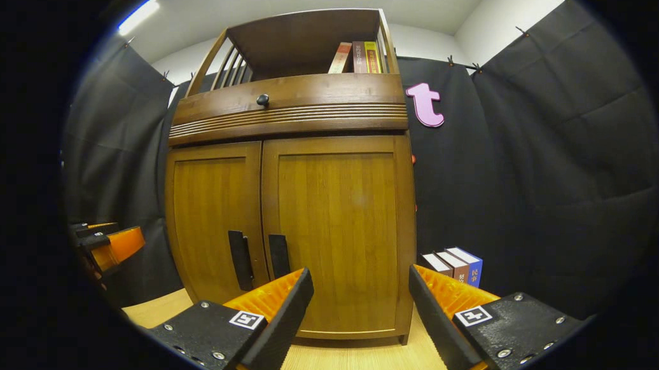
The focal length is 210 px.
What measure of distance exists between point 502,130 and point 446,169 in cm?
43.9

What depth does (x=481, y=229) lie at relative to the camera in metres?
0.759

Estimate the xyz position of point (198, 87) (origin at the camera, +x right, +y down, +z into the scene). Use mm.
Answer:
(-418, -323, 457)

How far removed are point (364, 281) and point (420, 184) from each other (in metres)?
0.631

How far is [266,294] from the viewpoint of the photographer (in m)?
0.112

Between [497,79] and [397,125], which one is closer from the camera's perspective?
[397,125]

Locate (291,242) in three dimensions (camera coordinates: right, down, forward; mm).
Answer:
(-74, 125, 371)

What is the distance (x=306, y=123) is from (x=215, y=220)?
304 mm

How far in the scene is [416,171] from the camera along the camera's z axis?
33.22 inches

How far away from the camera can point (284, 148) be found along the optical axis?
0.384 metres

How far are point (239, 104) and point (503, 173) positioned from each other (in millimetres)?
1152

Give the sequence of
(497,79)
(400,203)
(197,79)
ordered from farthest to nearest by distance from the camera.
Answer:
(497,79) → (197,79) → (400,203)

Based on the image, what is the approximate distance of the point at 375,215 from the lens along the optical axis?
0.354 m

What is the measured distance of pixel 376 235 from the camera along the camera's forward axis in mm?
351

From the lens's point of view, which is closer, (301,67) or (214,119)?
(214,119)

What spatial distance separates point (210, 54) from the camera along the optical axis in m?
0.463

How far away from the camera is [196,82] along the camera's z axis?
0.443 meters

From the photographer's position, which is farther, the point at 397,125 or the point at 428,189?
the point at 428,189

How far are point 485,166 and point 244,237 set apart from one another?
3.451 ft

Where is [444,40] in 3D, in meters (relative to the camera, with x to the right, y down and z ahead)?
(1.023, -1.530, 1.188)

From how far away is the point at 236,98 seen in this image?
0.395 metres

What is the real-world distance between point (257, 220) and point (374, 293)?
0.281 meters

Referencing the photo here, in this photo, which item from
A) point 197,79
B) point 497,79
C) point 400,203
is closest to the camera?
point 400,203
